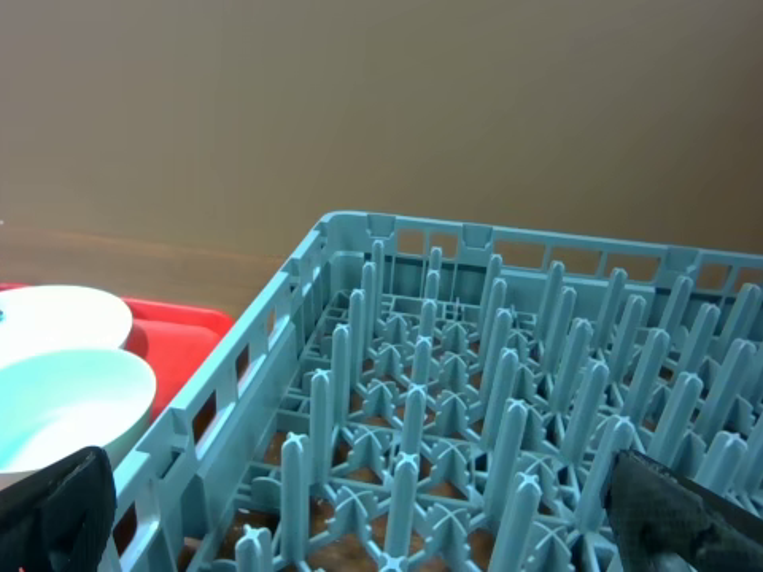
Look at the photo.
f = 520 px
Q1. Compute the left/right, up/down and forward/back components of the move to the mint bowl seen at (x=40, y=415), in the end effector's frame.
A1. left: 22.3 centimetres, down: 15.8 centimetres, forward: 21.1 centimetres

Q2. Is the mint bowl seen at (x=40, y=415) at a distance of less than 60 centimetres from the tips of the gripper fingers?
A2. yep

